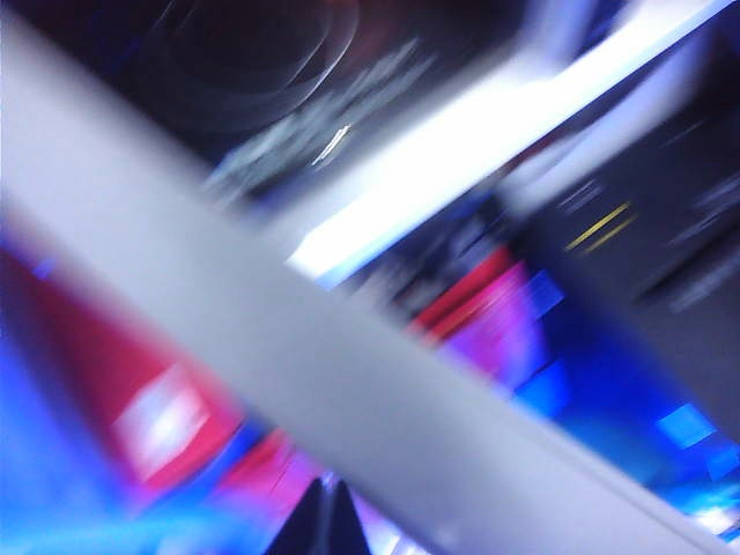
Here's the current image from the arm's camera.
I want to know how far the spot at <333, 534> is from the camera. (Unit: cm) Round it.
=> 8 cm
